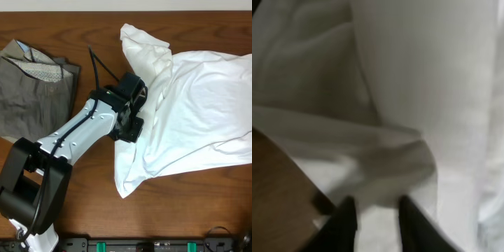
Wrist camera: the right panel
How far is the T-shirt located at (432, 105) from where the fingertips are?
2.5 inches
